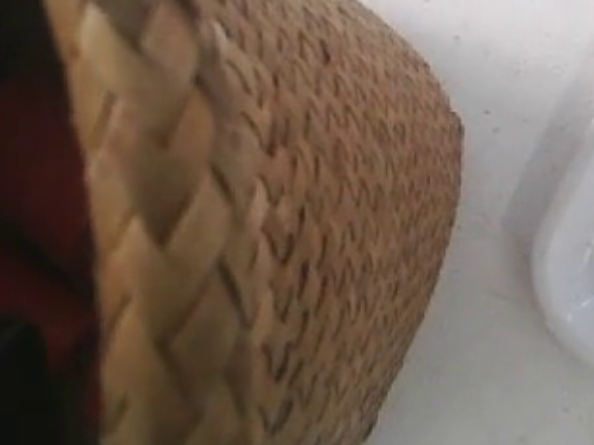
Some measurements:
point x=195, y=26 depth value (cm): 8.8
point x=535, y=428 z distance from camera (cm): 30.5
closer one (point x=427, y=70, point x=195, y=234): point x=195, y=234
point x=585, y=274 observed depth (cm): 29.7
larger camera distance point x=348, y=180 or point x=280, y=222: point x=348, y=180
